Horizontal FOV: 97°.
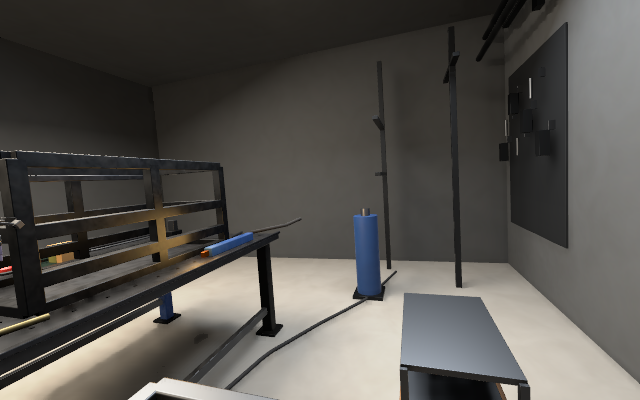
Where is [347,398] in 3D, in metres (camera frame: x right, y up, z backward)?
(0.163, -1.175, -1.675)

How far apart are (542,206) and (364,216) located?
5.565ft

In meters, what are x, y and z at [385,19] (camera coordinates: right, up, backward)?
(0.836, 2.304, -3.611)

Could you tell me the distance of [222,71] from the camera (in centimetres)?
491.3

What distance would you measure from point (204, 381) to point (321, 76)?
4092mm

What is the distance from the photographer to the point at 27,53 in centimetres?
372.9

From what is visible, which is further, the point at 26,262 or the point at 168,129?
the point at 168,129

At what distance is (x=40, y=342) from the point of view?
2.940 feet

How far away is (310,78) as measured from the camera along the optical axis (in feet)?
14.620

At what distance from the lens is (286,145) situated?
468.0 cm

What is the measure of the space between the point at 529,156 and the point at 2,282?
4.224 meters

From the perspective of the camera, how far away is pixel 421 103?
400.0 cm

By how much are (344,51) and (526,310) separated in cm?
395.1

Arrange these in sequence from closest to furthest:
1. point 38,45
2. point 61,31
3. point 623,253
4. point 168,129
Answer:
point 623,253, point 61,31, point 38,45, point 168,129

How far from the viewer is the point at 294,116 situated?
180.81 inches

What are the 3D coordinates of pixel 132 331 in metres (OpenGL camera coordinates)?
(-1.755, -1.231, -2.648)

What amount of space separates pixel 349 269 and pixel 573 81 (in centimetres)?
306.1

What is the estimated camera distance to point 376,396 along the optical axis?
1.676m

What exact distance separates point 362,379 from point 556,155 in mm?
2407

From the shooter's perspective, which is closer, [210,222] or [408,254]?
[408,254]

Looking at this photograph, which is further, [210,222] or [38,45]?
[210,222]

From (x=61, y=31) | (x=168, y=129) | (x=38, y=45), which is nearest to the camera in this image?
(x=61, y=31)

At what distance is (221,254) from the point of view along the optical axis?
187.1 centimetres
